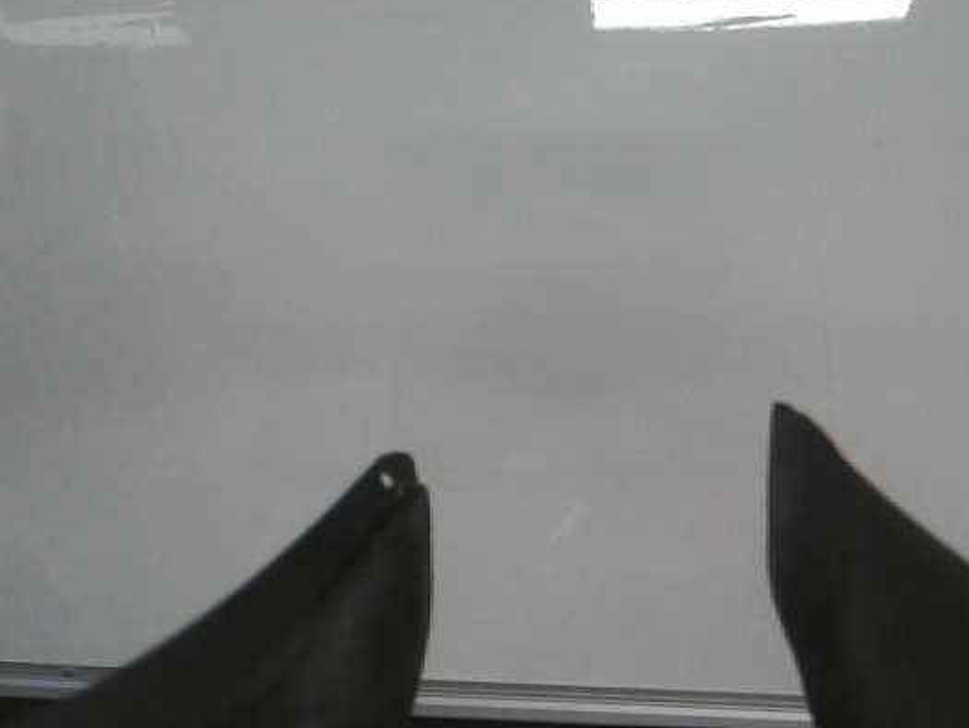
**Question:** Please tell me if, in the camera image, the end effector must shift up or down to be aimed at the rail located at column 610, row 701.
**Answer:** From the wrist cam's viewpoint, getting the tool on the rail located at column 610, row 701 means going down.

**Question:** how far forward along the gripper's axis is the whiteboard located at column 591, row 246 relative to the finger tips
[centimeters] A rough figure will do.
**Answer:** In the gripper's forward direction, the gap from the tips to the whiteboard located at column 591, row 246 measures 26 cm.

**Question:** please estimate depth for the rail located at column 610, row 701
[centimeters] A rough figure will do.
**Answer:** Along the camera's viewing axis, the rail located at column 610, row 701 is 41 cm out.

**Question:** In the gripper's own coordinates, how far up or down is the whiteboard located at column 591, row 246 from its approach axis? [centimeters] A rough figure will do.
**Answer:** The up/down move of the end effector in its own frame that lines it up with the whiteboard located at column 591, row 246 is 5 cm down.

